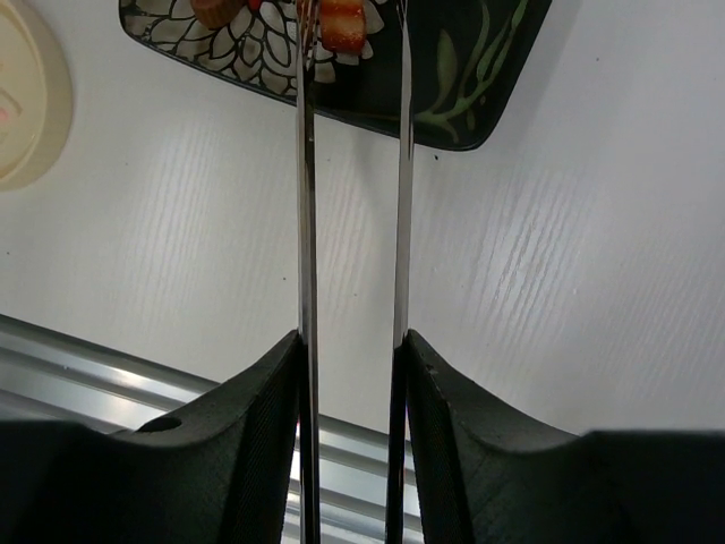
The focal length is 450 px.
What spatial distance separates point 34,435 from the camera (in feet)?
0.109

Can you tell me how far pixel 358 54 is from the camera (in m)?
0.218

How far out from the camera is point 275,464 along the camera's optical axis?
93mm

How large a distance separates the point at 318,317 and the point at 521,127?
149 mm

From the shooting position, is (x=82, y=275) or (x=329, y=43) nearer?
(x=329, y=43)

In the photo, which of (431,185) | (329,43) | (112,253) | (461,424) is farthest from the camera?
(112,253)

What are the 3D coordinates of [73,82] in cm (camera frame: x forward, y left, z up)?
(24.8, 16.4, 11.0)

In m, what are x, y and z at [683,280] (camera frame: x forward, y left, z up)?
(0.229, -0.168, -0.002)

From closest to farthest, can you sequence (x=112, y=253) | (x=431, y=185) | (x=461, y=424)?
(x=461, y=424), (x=431, y=185), (x=112, y=253)

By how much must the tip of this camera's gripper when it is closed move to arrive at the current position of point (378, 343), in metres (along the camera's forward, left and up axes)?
(0.106, -0.013, -0.019)

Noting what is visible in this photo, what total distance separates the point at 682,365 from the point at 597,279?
6.7 cm

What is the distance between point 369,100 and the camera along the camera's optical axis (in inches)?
8.37

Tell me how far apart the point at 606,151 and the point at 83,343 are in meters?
0.324

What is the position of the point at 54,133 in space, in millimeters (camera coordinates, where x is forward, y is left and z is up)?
(246, 172, 80)

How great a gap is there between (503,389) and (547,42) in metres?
0.183

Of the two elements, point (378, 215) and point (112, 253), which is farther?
point (112, 253)

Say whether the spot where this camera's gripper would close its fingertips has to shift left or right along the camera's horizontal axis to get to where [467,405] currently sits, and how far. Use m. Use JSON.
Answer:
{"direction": "right", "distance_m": 0.024}

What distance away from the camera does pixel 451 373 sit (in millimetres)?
105

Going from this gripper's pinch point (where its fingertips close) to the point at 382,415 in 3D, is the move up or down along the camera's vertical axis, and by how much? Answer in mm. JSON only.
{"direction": "down", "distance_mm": 63}

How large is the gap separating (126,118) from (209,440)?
0.806 feet

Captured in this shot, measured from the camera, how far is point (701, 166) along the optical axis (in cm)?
21.8

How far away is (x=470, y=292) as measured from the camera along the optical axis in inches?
9.59

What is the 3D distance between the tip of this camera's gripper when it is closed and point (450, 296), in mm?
110

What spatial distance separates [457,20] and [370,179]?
0.086 meters

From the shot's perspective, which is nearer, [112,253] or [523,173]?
[523,173]

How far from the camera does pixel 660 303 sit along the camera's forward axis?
9.15 inches

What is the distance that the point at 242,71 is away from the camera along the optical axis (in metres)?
0.214
